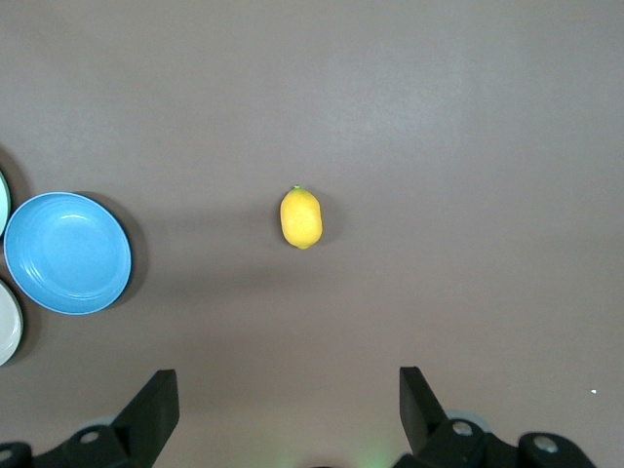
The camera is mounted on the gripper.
Q1. Can u tell how long the lemon located at 299,210 is
Roughly is fine.
A1. ~9 centimeters

Q2. What gripper opening do I need for the lemon located at 299,210? Roughly is fine.
A2. ~6 centimeters

Q3. I'd like to know the width of the blue plate located at 65,246. Roughly is fine.
A3. ~20 centimeters

Q4. Depth estimate for the blue plate located at 65,246, please. Roughly is fine.
A4. ~60 centimeters

